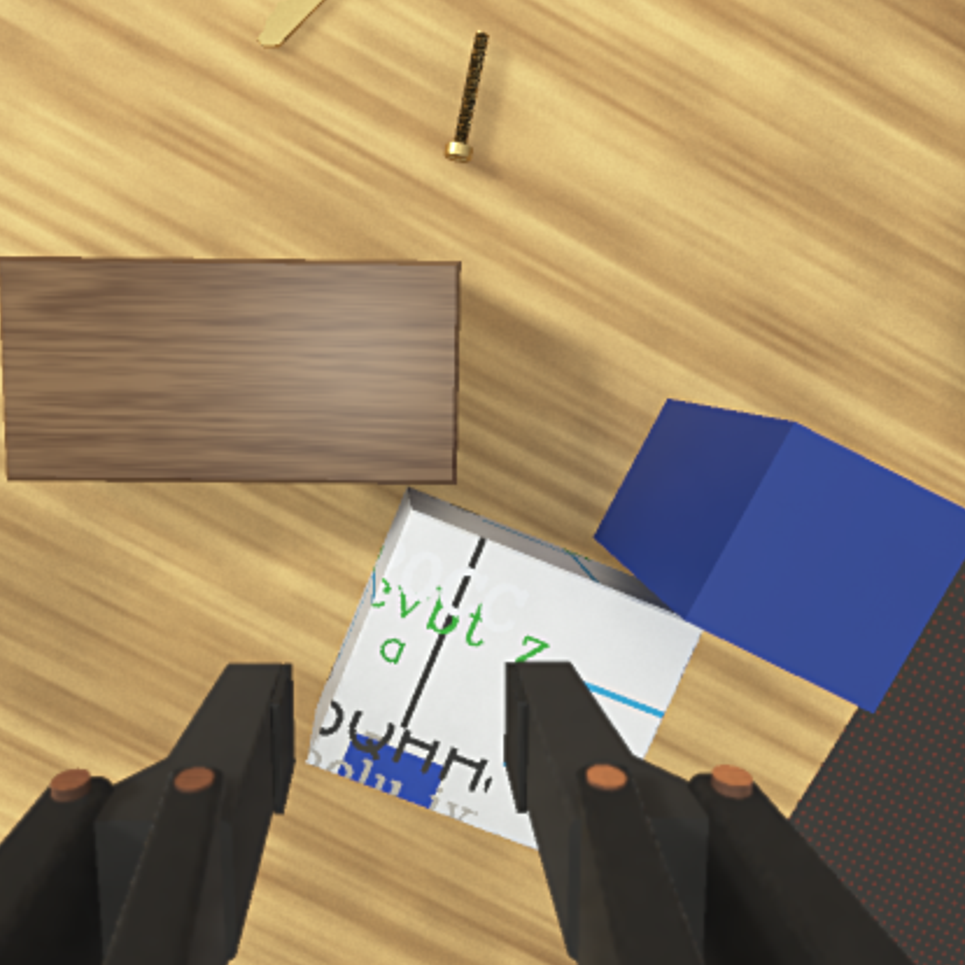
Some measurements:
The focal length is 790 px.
[request] How far does the bolt lie from the point of view of this shot?
[reply] 20.9cm.
[request] Per the end effector's camera, does it need to go up or down to point at the bolt?
[reply] Up.
[request] how far is the block @ (786,544) off the gripper line vertically in the hand cam
[reply] Up 2.3cm.
[request] Starting from the current fingertip position, how should the arm move in the gripper frame to reach the block @ (229,369)?
[reply] Left 4.1cm, up 5.6cm, forward 6.1cm.
[request] How far off are the gripper fingertips from the box @ (453,651)?
[reply] 6.2cm.
[request] Where is the spot at pixel (409,942) vertically relative to where my hand is pointing, in the wrist camera image?
[reply] Down 12.1cm.
[request] Which way is the block @ (786,544), left or right of the gripper jaws?
[reply] Right.
